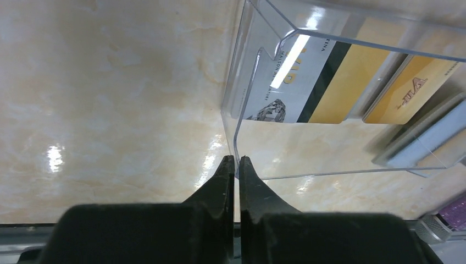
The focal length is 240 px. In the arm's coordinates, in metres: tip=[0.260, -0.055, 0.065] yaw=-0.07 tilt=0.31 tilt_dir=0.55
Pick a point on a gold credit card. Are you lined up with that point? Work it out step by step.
Gold credit card: pixel (422, 73)
Going straight down, the gripper lands at: (220, 114)
Gap right in the picture: about 0.165 m
Gap up in the picture: about 0.025 m
Picture right, in the arm's axes = (cos(yaw), sin(yaw)) = (cos(-0.07), sin(-0.07)) = (0.998, -0.070)
Picture up, in the arm's axes = (-sin(yaw), cos(yaw)) = (0.070, 0.998)
Move = gap right * picture right + gap up * picture up = 0.165 * (0.998, -0.070) + 0.025 * (0.070, 0.998) = (0.166, 0.013) m
Target = tip + move = (0.260, -0.055) + (0.166, 0.013) = (0.426, -0.042) m
Distance to move = sqrt(0.166^2 + 0.013^2) = 0.167 m
Lined up (within 0.02 m)? 0.167 >= 0.02, so no
